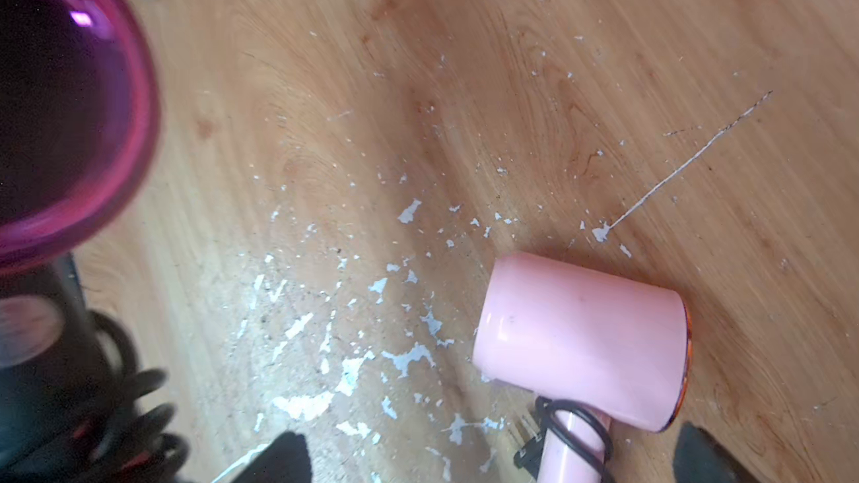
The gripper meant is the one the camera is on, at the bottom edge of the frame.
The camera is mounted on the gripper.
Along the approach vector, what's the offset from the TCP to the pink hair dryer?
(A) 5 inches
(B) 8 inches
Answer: (A)
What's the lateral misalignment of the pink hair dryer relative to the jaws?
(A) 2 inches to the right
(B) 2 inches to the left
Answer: (A)
